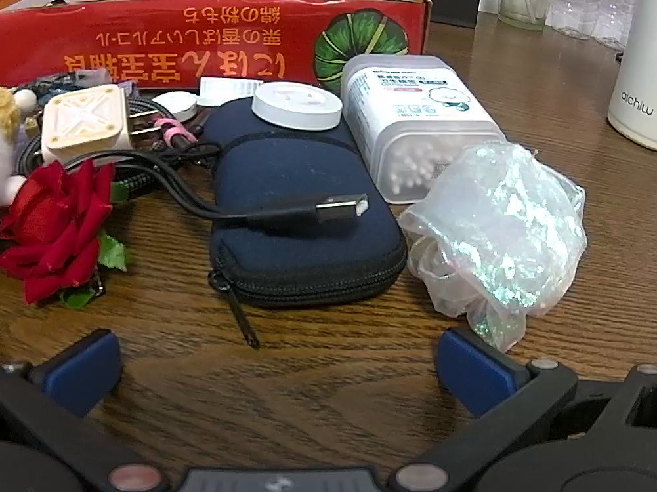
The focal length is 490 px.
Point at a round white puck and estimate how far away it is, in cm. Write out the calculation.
Pixel: (296, 105)
Endpoints: (252, 101), (340, 111)
Size in pixels = √((340 - 252)² + (111 - 101)²) = 89 px
True size ≈ 3.8 cm
Depth = focal length · true size / size in pixels = 490 · 3.8 / 89 = 20.9 cm
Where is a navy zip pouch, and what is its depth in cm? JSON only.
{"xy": [306, 233], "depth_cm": 15.7}
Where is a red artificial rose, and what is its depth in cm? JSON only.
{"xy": [57, 233], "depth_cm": 15.7}
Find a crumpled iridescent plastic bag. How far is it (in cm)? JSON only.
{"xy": [497, 239], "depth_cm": 13.2}
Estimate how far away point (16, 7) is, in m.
0.33
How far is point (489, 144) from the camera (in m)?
0.15
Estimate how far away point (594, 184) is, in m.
0.23
